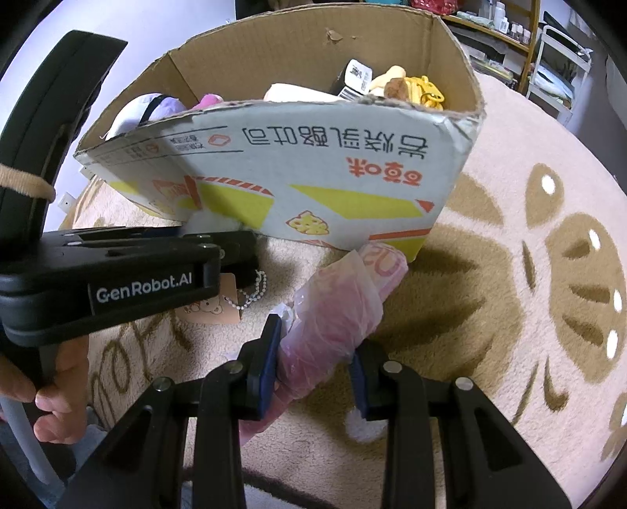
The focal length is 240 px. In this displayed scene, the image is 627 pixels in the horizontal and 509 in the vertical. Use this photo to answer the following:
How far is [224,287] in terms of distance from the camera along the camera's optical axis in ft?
0.528

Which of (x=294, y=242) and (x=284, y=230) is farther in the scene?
(x=294, y=242)

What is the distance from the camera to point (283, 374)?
0.095 meters

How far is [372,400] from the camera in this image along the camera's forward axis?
0.066 meters

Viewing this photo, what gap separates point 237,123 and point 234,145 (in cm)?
1.2

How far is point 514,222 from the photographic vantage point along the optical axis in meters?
0.136

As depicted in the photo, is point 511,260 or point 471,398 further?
point 511,260

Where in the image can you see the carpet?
[529, 219]

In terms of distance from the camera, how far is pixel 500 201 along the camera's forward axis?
5.69 inches

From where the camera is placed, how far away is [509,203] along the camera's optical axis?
14.2cm

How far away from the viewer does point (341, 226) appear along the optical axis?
11.9cm

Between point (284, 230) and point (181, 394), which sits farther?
point (284, 230)

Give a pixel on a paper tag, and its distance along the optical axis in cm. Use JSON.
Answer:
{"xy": [220, 305], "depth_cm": 15.8}

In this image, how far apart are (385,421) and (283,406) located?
6.4cm

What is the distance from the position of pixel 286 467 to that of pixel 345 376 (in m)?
0.078

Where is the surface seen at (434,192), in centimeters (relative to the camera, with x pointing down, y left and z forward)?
(-2.3, -4.2, 7.3)

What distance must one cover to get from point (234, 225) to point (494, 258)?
17.7 centimetres

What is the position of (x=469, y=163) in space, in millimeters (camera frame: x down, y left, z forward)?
(-81, -133, 162)

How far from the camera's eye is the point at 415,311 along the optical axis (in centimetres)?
13.5
